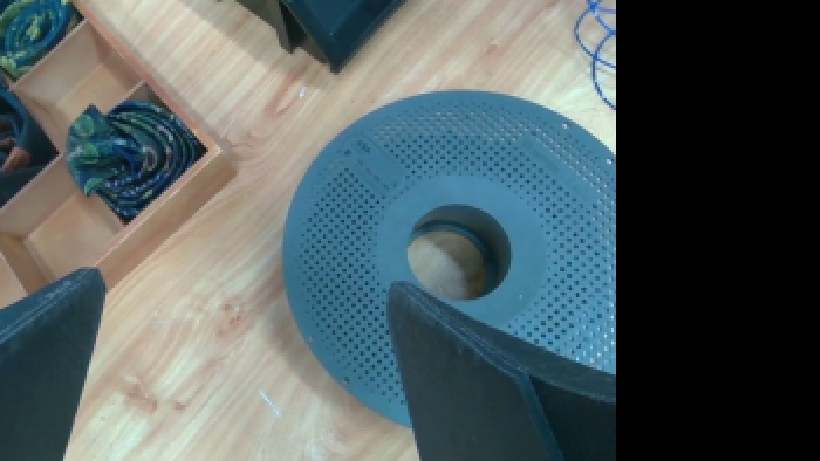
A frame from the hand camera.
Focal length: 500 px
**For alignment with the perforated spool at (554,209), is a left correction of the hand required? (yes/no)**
No

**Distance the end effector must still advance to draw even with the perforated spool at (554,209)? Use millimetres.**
101 mm

